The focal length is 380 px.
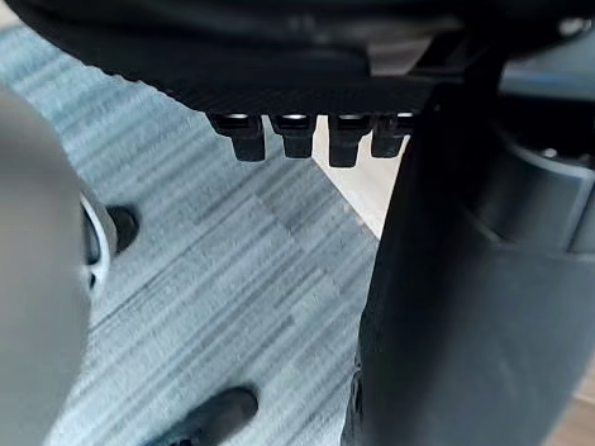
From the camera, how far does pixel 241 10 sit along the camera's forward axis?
1.74 inches

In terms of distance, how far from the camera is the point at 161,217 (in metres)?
0.590

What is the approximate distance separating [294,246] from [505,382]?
59.9 centimetres

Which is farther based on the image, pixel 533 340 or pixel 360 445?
pixel 360 445

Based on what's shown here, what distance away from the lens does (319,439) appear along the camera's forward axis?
2.069 ft

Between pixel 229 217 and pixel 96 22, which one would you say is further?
pixel 229 217

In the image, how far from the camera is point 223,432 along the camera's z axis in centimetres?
57.3

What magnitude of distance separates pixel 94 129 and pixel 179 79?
59.6 cm

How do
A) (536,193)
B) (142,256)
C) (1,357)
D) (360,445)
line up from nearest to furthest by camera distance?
(536,193) → (360,445) → (1,357) → (142,256)

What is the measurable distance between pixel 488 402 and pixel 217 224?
582mm

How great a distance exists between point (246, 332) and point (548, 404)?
591mm

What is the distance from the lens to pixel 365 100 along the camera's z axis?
6.6 cm

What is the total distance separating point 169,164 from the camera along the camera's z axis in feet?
1.967

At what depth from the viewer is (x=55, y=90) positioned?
1.842 feet

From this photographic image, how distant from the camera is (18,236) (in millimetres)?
131

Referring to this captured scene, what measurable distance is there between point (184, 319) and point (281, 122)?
1.731ft

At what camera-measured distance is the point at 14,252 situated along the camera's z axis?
0.130 metres

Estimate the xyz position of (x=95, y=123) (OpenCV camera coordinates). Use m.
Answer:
(-0.295, -0.145, 0.574)

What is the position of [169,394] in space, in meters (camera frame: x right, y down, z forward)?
(-0.191, 0.256, 0.571)

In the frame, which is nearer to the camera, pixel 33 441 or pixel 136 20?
pixel 136 20

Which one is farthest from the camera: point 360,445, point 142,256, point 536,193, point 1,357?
point 142,256

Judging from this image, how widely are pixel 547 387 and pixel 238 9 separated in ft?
0.209

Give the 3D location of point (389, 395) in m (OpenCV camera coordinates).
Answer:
(0.015, 0.028, 0.061)
